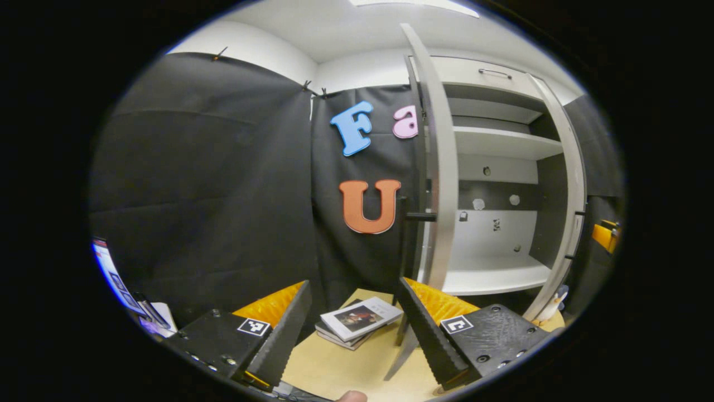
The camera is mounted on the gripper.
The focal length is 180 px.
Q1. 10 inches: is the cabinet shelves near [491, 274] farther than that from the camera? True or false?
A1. true

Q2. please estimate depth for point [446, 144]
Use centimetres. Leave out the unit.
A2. 12.6

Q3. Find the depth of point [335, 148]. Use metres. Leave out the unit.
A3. 0.990

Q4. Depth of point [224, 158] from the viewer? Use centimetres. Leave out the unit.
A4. 53.3

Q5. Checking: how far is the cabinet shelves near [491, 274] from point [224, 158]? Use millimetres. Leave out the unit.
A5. 1040

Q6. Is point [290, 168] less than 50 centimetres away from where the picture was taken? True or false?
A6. false

